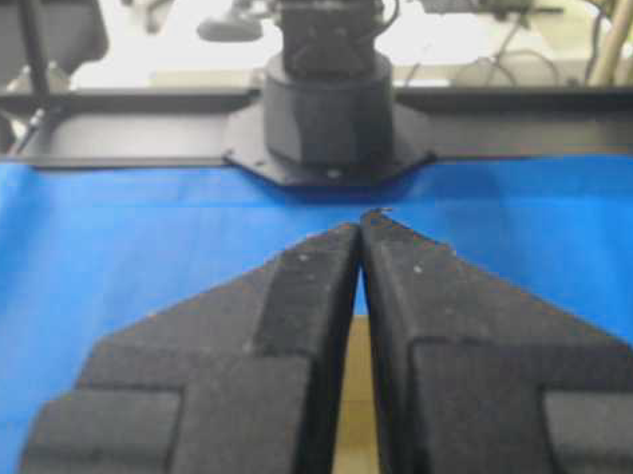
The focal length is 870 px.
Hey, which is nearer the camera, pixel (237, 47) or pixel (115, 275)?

pixel (115, 275)

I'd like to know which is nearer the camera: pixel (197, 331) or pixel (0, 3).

pixel (197, 331)

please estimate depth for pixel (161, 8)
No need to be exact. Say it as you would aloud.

twelve feet

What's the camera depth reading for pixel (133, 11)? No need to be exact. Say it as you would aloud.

twelve feet

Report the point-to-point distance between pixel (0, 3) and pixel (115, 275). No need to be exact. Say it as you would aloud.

six feet

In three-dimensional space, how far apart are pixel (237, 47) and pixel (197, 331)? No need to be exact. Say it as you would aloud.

four feet

